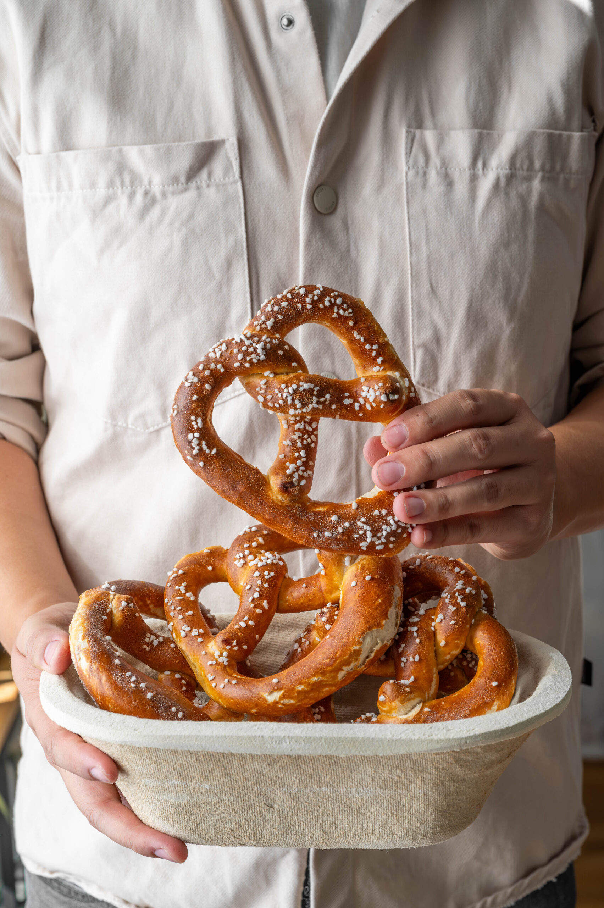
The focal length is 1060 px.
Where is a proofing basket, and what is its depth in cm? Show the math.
Position in the image: (316, 764)
Endpoints: (58, 724), (559, 713)
Size in the image = sqrt((559 - 58)**2 + (724 - 713)**2) = 501 px
True size ~ 24.4 cm
Depth = focal length * true size / size in the image = 1060 * 24.4 / 501 = 51.6 cm
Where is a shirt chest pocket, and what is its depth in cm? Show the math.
Position in the image: (133, 270)
Endpoints: (106, 420), (155, 147)
Size in the image = sqrt((155 - 106)**2 + (420 - 147)**2) = 277 px
True size ~ 18.5 cm
Depth = focal length * true size / size in the image = 1060 * 18.5 / 277 = 70.8 cm
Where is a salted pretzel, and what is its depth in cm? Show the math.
Position in the image: (299, 419)
Endpoints: (279, 293), (319, 546)
Size in the image = sqrt((319 - 279)**2 + (546 - 293)**2) = 256 px
True size ~ 12.9 cm
Depth = focal length * true size / size in the image = 1060 * 12.9 / 256 = 53.4 cm
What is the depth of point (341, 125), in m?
0.69
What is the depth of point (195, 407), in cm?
53.5
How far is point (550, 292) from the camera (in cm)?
74.3
